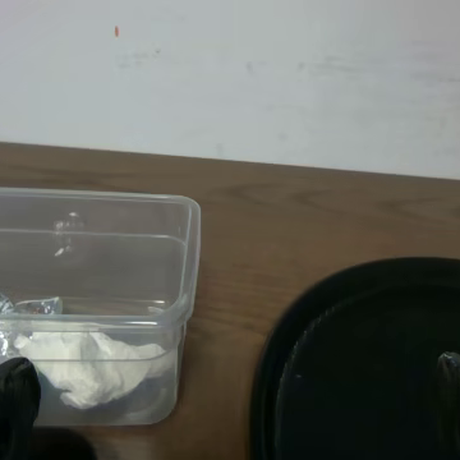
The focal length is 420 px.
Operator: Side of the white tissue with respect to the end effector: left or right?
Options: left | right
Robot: left
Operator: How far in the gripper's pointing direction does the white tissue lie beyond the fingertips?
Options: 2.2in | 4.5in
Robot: 4.5in
